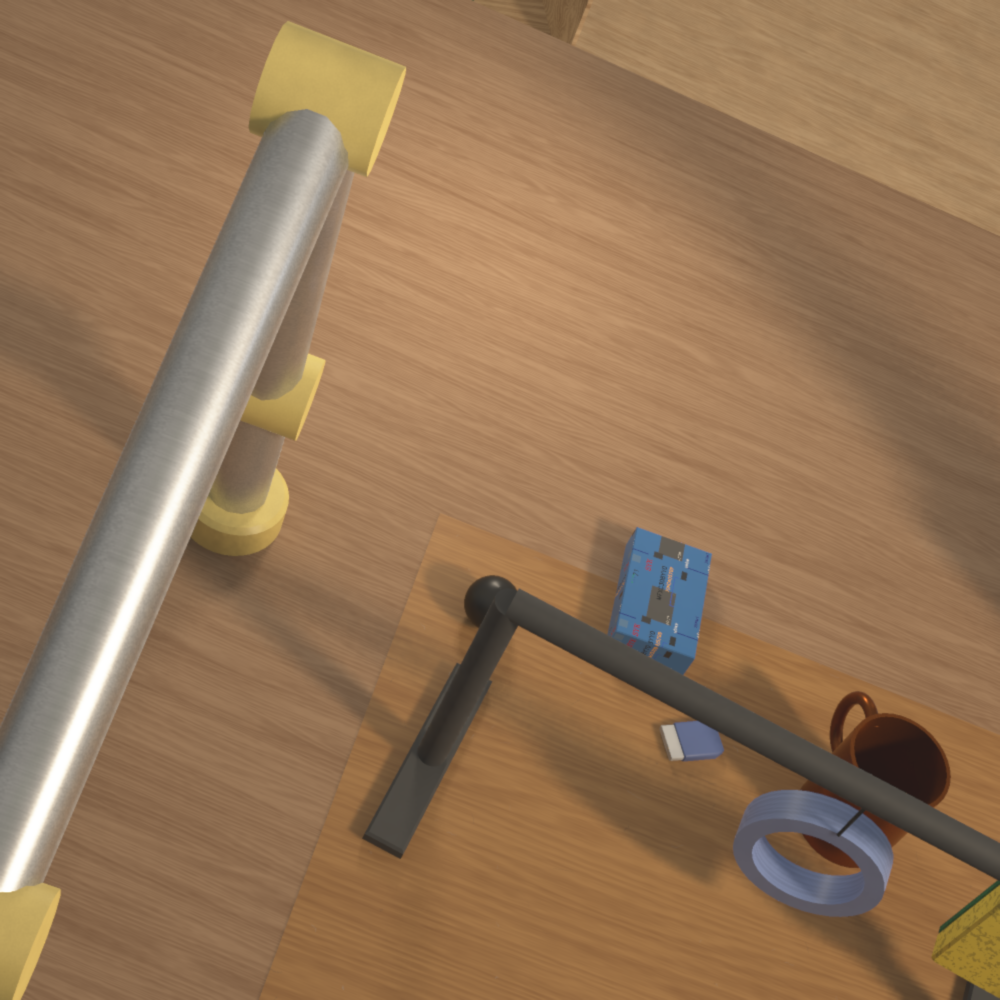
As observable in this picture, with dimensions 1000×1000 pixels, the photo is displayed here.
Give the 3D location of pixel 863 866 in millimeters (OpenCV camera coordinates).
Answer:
(235, 237, 1109)

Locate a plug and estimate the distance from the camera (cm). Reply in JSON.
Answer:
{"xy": [691, 741], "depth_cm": 128.7}

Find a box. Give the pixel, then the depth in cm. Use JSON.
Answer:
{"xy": [660, 598], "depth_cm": 133.6}

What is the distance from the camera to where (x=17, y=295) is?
137.0 centimetres

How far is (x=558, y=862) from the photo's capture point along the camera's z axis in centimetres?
120.6

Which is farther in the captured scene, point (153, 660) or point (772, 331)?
point (772, 331)

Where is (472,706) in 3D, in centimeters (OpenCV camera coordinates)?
(-1.8, 13.8, 114.8)

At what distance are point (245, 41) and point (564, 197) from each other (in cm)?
33.7

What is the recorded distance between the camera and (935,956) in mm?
1146

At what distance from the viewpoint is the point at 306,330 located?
1.080m

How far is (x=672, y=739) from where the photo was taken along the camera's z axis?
50.63 inches

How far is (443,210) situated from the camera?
1.568 metres

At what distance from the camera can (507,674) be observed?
1.288 metres

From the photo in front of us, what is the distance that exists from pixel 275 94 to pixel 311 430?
52.9 cm

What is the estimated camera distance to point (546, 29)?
7.421ft

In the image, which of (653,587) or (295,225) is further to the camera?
(653,587)

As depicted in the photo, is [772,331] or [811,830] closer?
[811,830]

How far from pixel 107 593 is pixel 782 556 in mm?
763

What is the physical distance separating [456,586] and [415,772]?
0.174 m
